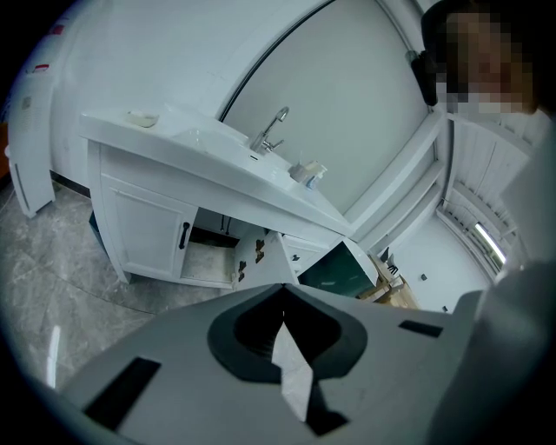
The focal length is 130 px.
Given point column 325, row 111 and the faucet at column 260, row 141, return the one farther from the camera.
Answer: I think point column 325, row 111.
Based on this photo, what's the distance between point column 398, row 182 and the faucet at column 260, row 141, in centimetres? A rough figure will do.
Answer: About 160 centimetres, straight-line.
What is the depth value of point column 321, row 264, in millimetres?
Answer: 1028 millimetres from the camera.
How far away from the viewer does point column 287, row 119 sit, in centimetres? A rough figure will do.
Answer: That's 71 centimetres.
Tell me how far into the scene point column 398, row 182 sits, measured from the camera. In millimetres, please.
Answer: Its depth is about 1192 millimetres.
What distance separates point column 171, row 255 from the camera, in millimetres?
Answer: Roughly 391 millimetres.
